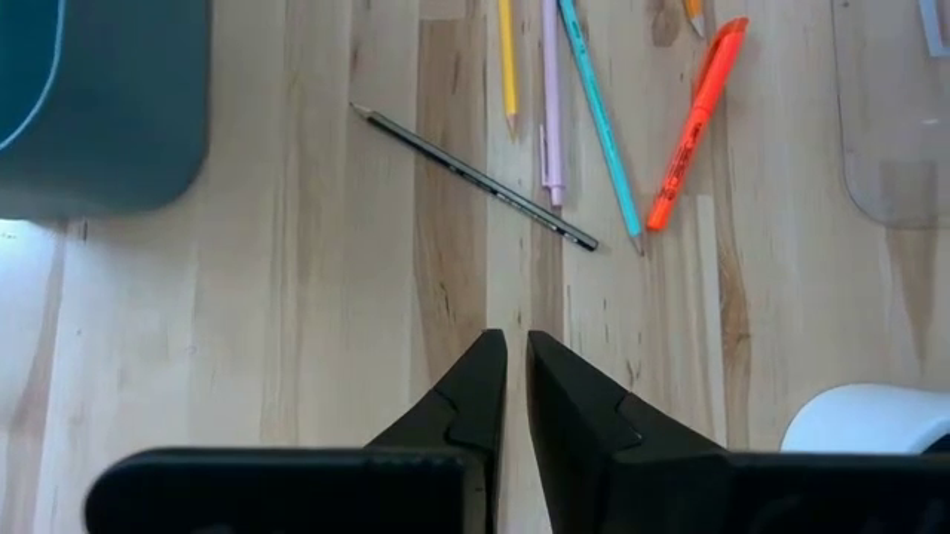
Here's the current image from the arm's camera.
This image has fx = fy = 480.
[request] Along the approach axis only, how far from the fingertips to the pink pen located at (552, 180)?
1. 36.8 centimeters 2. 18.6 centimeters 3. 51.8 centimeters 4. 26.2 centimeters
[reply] 2. 18.6 centimeters
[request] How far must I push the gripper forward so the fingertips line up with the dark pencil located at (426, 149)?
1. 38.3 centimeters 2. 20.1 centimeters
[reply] 2. 20.1 centimeters
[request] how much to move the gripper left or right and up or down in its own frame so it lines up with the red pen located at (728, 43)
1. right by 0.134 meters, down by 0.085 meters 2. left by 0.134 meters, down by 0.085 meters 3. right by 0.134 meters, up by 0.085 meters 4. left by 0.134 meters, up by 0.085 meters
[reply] 3. right by 0.134 meters, up by 0.085 meters
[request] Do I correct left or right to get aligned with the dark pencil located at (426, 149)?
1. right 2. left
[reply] 2. left
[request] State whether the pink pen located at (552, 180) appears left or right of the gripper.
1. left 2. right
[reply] 2. right
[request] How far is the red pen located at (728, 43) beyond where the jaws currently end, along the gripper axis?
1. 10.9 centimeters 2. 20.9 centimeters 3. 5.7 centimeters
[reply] 2. 20.9 centimeters
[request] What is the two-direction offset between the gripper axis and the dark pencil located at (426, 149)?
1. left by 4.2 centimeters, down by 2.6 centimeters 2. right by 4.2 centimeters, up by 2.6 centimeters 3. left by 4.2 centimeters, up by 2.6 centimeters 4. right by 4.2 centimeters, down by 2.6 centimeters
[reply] 3. left by 4.2 centimeters, up by 2.6 centimeters
